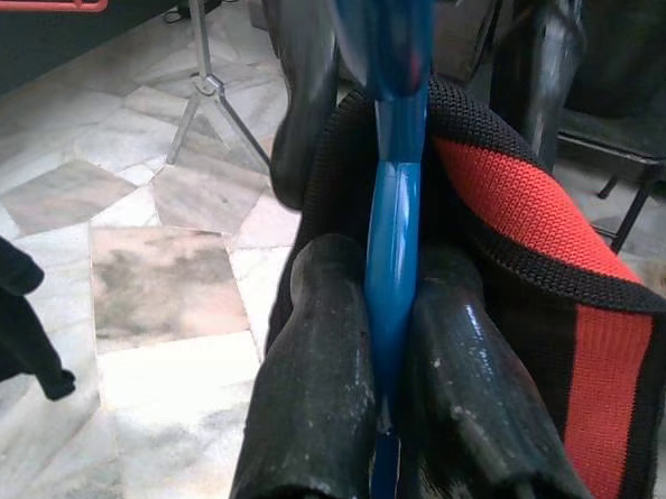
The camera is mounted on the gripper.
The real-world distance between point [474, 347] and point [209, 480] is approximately 822 millimetres.
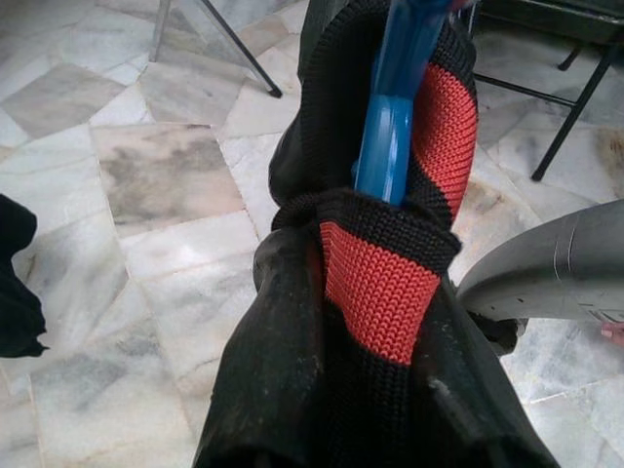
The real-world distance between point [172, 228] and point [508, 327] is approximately 730 millimetres.
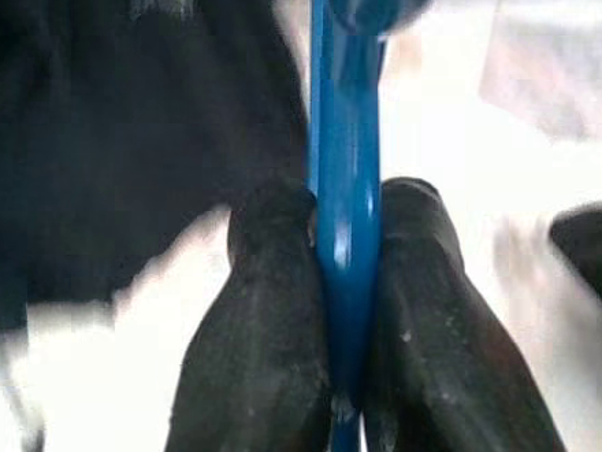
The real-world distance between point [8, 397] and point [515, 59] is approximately 950 millimetres.
